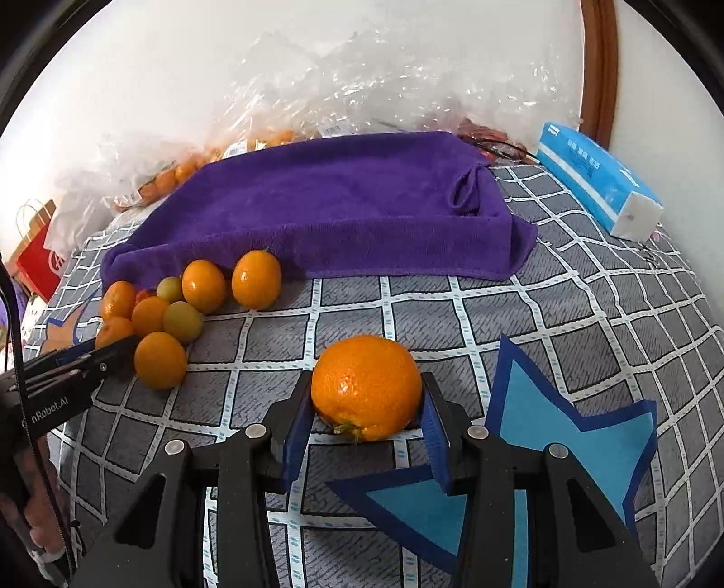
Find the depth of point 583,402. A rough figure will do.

I'd estimate 0.10m.

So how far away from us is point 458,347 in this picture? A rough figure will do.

It's 0.13m away.

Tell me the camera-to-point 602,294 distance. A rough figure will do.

0.14m from the camera.

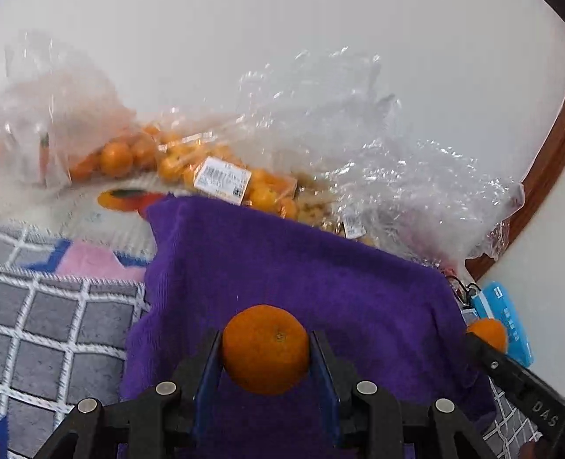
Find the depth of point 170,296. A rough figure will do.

I'd estimate 0.14m.

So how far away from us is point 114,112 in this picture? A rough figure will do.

It's 0.20m away.

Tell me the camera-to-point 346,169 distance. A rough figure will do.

0.31m from the camera.

